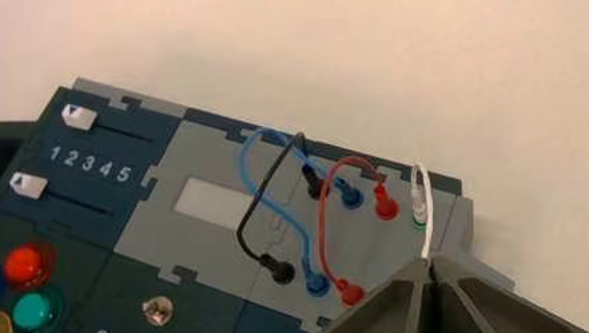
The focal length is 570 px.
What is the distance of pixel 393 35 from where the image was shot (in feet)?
1.62

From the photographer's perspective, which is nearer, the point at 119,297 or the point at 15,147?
the point at 119,297

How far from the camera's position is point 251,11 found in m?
0.55

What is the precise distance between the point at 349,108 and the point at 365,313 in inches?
15.16

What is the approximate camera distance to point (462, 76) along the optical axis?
0.46 meters

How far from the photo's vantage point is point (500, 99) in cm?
43.9

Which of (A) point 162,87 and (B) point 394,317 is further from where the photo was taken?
(A) point 162,87

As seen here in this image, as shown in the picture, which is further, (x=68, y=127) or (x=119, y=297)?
(x=68, y=127)

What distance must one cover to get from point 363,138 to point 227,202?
0.454 ft

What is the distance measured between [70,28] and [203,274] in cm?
36.0

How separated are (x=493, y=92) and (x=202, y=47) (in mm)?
271

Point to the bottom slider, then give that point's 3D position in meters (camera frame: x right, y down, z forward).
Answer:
(32, 186), at (-0.170, 0.014, 0.413)

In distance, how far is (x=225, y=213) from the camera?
1.224ft

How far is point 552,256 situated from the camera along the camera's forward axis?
0.38m

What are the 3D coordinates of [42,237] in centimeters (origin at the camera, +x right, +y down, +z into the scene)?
(-16.1, 4.6, 40.4)

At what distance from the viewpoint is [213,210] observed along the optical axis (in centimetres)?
37.7

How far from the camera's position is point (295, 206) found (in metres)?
0.36

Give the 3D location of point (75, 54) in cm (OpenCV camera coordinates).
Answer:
(-20.5, -10.8, 59.3)
